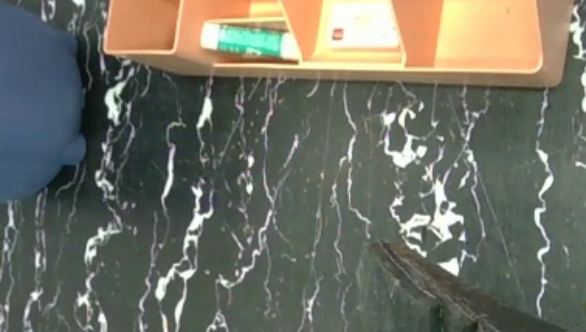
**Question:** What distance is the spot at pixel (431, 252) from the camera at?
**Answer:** The distance from the camera to the spot at pixel (431, 252) comes out to 457 mm.

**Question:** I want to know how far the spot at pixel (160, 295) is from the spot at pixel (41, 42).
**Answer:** The direct distance between the spot at pixel (160, 295) and the spot at pixel (41, 42) works out to 271 mm.

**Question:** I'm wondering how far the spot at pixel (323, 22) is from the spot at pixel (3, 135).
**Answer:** The distance separating the spot at pixel (3, 135) and the spot at pixel (323, 22) is roughly 309 mm.

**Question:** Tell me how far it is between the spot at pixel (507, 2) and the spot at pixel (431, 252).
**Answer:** The segment joining the spot at pixel (507, 2) and the spot at pixel (431, 252) has a length of 166 mm.

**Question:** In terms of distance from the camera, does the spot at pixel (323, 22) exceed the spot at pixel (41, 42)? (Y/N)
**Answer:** N

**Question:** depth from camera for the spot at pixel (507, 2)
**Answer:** Along the camera's viewing axis, the spot at pixel (507, 2) is 442 mm out.

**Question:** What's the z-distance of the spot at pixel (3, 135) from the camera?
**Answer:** The depth of the spot at pixel (3, 135) is 582 mm.

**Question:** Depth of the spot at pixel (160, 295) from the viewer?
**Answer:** The range from the camera to the spot at pixel (160, 295) is 592 mm.

